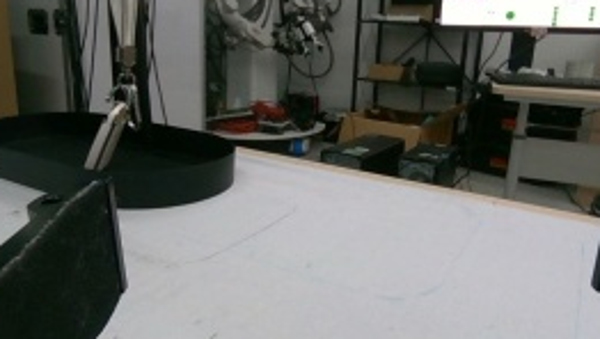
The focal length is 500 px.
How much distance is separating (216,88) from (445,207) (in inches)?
113.14

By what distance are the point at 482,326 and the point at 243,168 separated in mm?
305

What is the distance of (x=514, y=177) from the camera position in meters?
1.733

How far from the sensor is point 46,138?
0.575 meters

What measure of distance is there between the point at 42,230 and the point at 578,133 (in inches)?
99.74

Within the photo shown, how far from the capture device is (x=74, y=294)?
0.250 feet

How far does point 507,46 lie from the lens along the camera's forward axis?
2910 mm

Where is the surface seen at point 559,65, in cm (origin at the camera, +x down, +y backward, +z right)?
(-55.9, -265.7, 139.6)

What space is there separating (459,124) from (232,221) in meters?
2.619

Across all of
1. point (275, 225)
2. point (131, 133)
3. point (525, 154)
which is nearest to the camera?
point (275, 225)

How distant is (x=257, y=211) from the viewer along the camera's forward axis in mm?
387

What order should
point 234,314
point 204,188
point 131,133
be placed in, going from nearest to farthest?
point 234,314 → point 204,188 → point 131,133

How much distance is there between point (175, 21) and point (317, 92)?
1.446 metres

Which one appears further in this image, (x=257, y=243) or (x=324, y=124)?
(x=324, y=124)

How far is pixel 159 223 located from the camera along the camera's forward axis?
35.7 cm

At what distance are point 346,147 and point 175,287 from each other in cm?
155.0

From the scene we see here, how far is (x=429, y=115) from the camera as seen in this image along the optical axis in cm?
287.1

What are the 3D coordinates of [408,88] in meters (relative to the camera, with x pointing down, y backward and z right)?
(-0.539, -3.305, 0.723)

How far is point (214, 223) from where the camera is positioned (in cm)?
36.1

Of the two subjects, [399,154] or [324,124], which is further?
[324,124]

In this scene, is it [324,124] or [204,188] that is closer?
[204,188]

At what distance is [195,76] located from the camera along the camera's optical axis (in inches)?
97.03

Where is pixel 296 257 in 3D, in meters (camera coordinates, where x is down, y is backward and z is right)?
(0.056, -0.313, -0.002)
